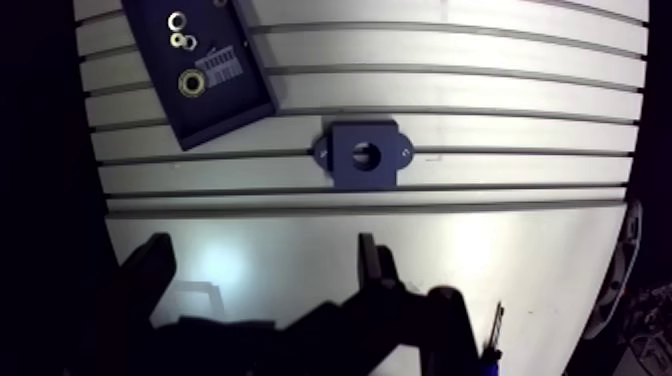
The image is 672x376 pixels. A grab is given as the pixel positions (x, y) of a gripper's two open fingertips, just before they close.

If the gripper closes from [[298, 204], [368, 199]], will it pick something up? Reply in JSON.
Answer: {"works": false, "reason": "misses"}

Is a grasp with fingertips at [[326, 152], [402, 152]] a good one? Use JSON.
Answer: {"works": true}

